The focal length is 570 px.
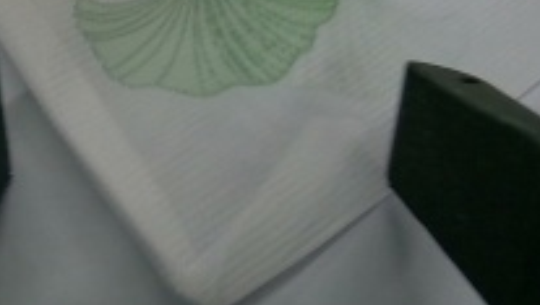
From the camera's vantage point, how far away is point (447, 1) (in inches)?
6.04

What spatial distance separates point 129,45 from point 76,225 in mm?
41

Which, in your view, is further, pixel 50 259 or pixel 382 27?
pixel 382 27

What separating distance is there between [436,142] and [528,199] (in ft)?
0.065

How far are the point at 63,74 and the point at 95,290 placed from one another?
46mm

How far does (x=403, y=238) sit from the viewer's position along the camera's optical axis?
0.134m

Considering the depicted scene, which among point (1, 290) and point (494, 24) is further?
point (494, 24)

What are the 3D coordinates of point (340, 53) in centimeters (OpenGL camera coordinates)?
(1.6, 2.4, -13.9)

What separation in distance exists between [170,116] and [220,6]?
0.030 m

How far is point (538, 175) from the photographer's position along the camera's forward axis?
0.079 m

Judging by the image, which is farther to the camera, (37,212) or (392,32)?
(392,32)

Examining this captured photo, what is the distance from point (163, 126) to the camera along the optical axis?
0.121 meters

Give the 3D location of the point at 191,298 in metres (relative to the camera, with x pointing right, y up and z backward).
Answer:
(-0.016, -0.029, -0.114)

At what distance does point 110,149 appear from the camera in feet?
0.383

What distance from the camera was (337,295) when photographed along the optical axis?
0.414 ft

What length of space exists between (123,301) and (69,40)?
57 millimetres

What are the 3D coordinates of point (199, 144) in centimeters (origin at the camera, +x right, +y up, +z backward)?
(-1.6, 0.2, -12.3)

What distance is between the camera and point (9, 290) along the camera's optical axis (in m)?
0.105

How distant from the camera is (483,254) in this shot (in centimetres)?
9.0

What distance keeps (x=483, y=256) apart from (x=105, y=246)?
6.8cm

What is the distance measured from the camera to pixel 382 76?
14.2 cm
